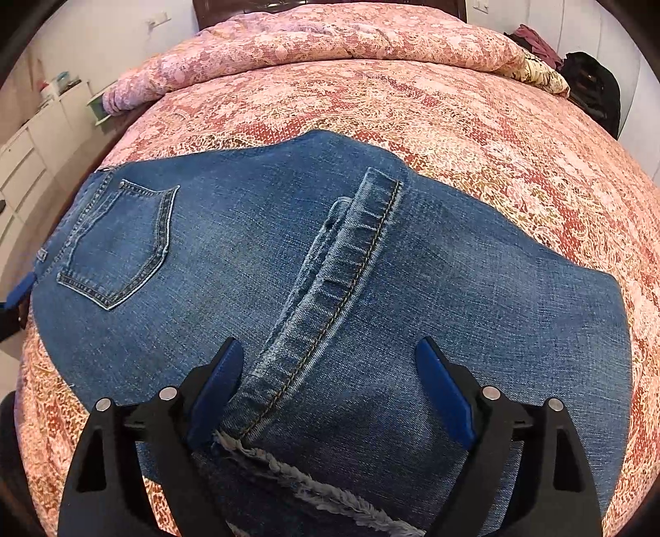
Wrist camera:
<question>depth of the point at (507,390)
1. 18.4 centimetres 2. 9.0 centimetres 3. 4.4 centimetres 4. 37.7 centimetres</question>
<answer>2</answer>
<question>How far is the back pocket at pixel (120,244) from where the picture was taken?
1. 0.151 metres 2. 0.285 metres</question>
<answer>1</answer>
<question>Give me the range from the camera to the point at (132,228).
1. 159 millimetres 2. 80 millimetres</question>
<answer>1</answer>
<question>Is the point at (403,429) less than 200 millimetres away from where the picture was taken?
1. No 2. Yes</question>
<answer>2</answer>
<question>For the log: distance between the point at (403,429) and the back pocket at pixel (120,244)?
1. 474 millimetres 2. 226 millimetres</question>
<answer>2</answer>
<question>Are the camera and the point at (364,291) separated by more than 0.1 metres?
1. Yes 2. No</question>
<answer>1</answer>
